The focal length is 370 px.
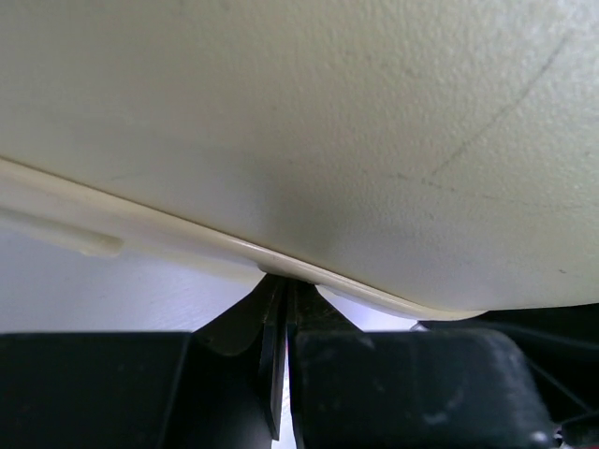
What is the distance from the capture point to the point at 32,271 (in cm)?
16.2

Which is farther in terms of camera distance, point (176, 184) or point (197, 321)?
point (197, 321)

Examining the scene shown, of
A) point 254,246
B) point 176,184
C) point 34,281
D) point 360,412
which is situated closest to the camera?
point 360,412

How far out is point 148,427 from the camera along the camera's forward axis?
2.9 cm

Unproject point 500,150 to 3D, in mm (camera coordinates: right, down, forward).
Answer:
(36, -13, 63)

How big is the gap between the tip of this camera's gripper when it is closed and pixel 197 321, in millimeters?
77

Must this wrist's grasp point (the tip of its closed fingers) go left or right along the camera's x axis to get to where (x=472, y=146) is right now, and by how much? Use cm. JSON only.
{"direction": "right", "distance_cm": 3.7}

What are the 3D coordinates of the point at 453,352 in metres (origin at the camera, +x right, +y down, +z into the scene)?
(0.014, 0.011, 0.031)

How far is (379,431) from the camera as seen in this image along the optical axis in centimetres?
2.8

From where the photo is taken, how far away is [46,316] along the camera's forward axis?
0.17 metres

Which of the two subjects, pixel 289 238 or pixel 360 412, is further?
pixel 289 238

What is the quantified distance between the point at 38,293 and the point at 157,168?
0.13m

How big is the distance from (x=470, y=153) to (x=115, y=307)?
0.18 metres

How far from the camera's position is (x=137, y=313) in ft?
0.61

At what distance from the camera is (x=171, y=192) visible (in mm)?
85

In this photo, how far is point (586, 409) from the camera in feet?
0.53

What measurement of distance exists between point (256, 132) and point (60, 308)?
0.16 meters

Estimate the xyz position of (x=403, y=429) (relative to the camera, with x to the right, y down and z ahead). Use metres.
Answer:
(0.008, 0.016, 0.027)

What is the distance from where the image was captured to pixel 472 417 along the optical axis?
28 millimetres

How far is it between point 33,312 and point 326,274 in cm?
13.9

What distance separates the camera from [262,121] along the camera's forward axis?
63mm

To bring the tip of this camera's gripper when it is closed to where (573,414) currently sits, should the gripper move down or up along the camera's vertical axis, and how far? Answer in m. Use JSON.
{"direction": "down", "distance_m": 0.074}

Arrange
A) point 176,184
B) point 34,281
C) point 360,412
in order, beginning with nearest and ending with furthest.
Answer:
1. point 360,412
2. point 176,184
3. point 34,281

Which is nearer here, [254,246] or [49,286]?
[254,246]

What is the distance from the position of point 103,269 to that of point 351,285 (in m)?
0.13

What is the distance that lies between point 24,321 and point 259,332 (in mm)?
143

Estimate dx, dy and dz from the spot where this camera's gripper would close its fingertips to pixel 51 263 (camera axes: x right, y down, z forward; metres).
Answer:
(-0.107, 0.001, 0.017)
